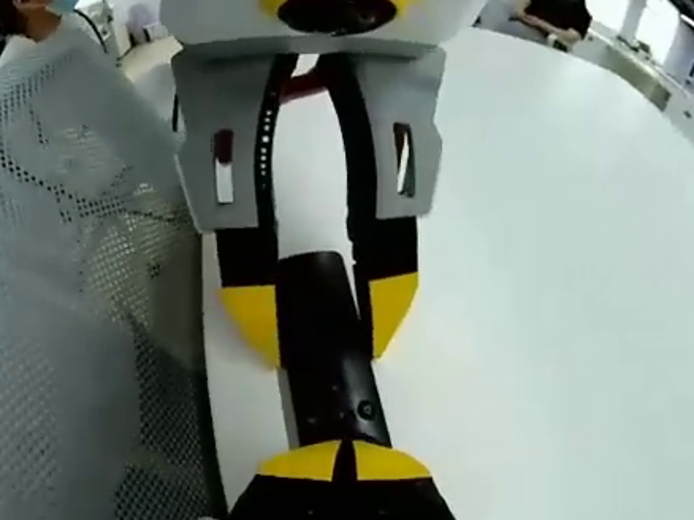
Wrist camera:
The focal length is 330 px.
Prompt: Range to the spot at (243, 149)? Round it. Answer in a sentence.
Response: The camera is 0.11 metres from the spot at (243, 149).

Prompt: Range to the spot at (247, 121)? Round it. Answer in a sentence.
Response: The camera is 0.10 metres from the spot at (247, 121).

Prompt: Range to the spot at (222, 68)? Round it. Answer in a sentence.
Response: The camera is 0.09 metres from the spot at (222, 68).

Prompt: Range to the spot at (536, 27)? Round it. Answer in a sentence.
Response: The camera is 1.30 metres from the spot at (536, 27).

Prompt: Range to the spot at (590, 352)? Round it. Answer in a sentence.
Response: The camera is 0.17 metres from the spot at (590, 352).

Prompt: Range to the spot at (415, 436)? Round it. Answer in a sentence.
Response: The camera is 0.14 metres from the spot at (415, 436).

Prompt: Could you estimate how far the spot at (152, 152) is from the camera? Round it. Tell me briefly.
Response: Depth: 0.21 metres.

Prompt: Report the point-to-point distance between the spot at (247, 121) and the spot at (243, 149). Round it. Answer in a sentence.
Response: That's roughly 0.01 metres.

